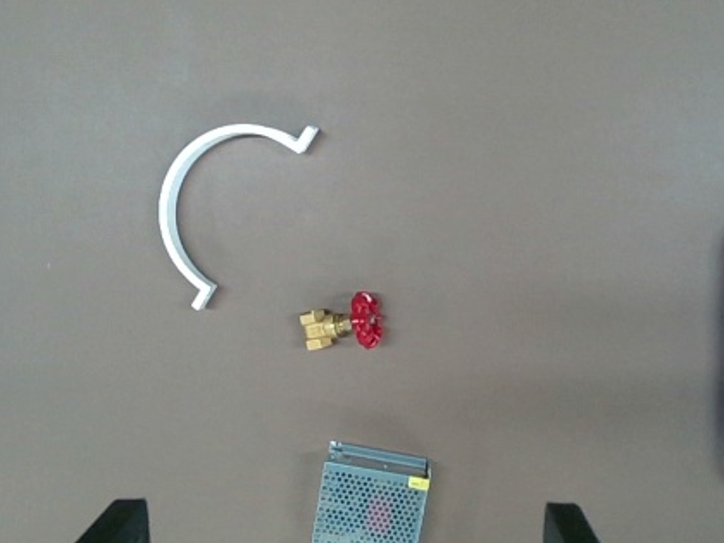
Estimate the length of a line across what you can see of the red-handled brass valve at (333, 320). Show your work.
Actual size ~ 7.5 cm
Opposite edges: (300, 321), (381, 319)
Apparent size = sqrt((381 - 300)**2 + (321 - 319)**2) = 81 px
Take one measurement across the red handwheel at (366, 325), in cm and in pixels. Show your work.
Actual size ~ 4.9 cm
Opposite edges: (366, 292), (366, 347)
Apparent size = 347 - 292 = 55 px
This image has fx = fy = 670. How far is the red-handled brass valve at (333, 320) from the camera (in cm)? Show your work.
Depth = focal length * actual size / apparent size = 670 * 7.5 / 81 = 62.0 cm
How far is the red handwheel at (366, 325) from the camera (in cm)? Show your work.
Depth = focal length * actual size / apparent size = 670 * 4.9 / 55 = 59.7 cm
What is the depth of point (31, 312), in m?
0.645
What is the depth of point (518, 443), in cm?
64.7
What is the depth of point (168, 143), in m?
0.623
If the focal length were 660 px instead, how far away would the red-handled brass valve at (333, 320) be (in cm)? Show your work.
Depth = focal length * actual size / apparent size = 660 * 7.5 / 81 = 61.1 cm
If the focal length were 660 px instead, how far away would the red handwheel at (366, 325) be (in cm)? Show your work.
Depth = focal length * actual size / apparent size = 660 * 4.9 / 55 = 58.8 cm
